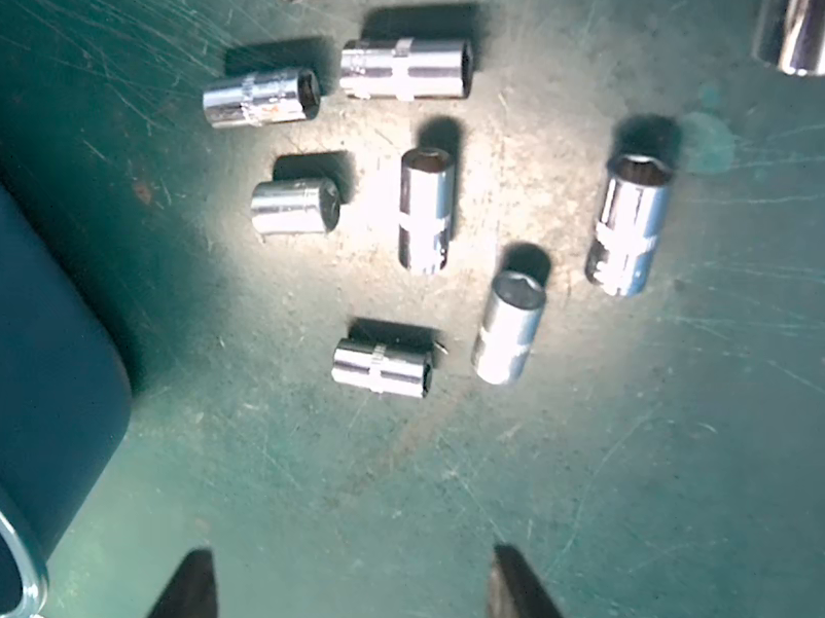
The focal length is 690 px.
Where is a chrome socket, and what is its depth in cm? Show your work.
Position in the image: (640, 176)
Edge pixels: (611, 293), (644, 155)
Apparent size = sqrt((644 - 611)^2 + (293 - 155)^2) = 142 px
Real size: about 2.7 cm
Depth = focal length * real size / apparent size = 690 * 2.7 / 142 = 13.1 cm
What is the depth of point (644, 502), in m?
0.182
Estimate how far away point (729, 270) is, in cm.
14.4
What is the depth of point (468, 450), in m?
0.196
